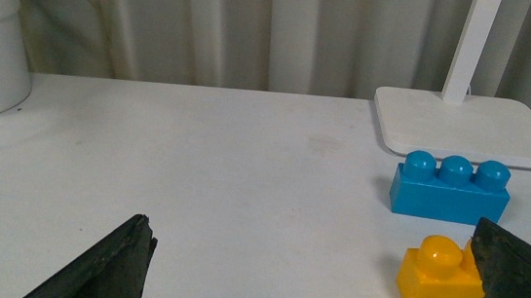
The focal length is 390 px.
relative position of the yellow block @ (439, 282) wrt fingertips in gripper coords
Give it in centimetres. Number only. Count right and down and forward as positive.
[10.4, 13.8, 10.6]
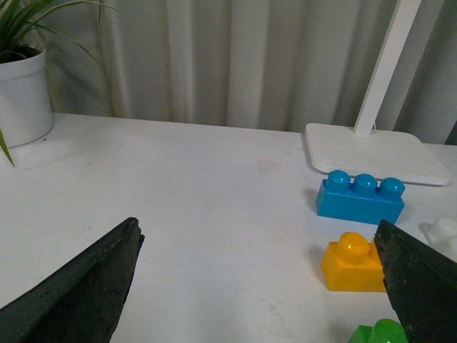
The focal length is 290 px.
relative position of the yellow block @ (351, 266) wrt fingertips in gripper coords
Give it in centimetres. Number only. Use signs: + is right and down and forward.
[10.5, 13.8, 10.7]
